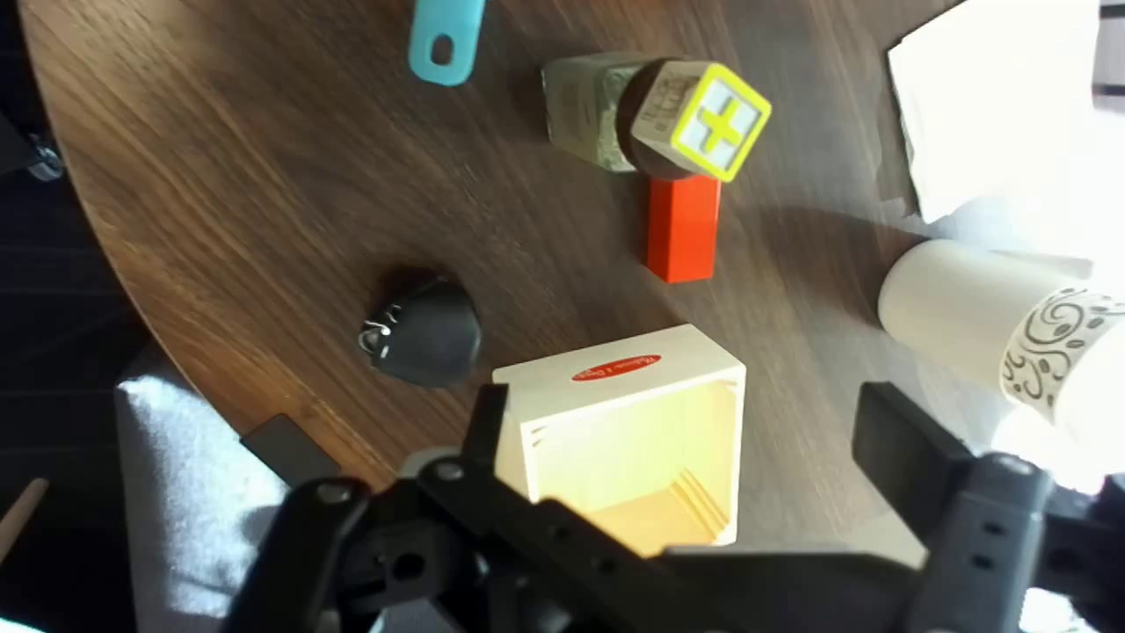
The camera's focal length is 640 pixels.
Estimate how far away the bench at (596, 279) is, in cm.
38.3
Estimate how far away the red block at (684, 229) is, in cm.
35.2
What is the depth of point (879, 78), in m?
0.391
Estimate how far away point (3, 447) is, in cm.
124.6
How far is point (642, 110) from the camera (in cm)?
22.3
